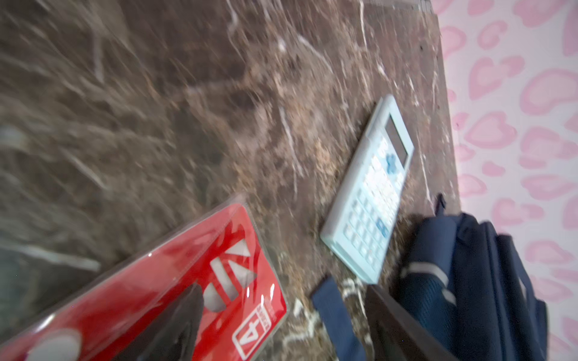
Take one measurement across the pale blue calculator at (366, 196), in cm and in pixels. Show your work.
Actual size ≈ 16.4 cm
Edge pixels: (346, 265), (395, 101)
Size in the image = √((395 − 346)² + (265 − 101)²) = 171 px
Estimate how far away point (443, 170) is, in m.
0.382
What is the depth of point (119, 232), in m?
0.083
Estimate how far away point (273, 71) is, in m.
0.135
